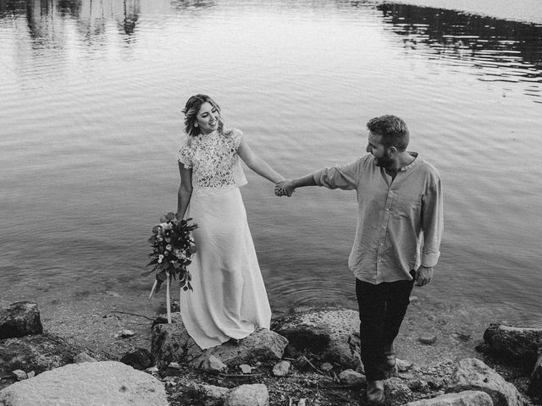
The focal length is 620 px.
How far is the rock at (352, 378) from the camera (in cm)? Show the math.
Endpoints: (338, 375), (365, 381)
Actual size ≈ 27.9 cm
Apparent size = √((365 - 338)² + (381 - 375)²) = 28 px
Distance = focal length · actual size / apparent size = 620 · 27.9 / 28 = 617.8 cm
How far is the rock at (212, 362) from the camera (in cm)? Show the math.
Endpoints: (200, 365), (227, 368)
Actual size ≈ 29.1 cm
Apparent size = √((227 - 200)² + (368 - 365)²) = 27 px
Distance = focal length · actual size / apparent size = 620 · 29.1 / 27 = 668.2 cm
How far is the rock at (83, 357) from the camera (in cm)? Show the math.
Endpoints: (73, 361), (95, 359)
Actual size ≈ 23.1 cm
Apparent size = √((95 - 73)² + (361 - 359)²) = 22 px
Distance = focal length · actual size / apparent size = 620 · 23.1 / 22 = 651.0 cm
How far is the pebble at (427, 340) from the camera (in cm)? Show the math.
Endpoints: (417, 339), (436, 339)
Actual size ≈ 24.2 cm
Apparent size = 436 - 417 = 19 px
Distance = focal length · actual size / apparent size = 620 · 24.2 / 19 = 789.7 cm
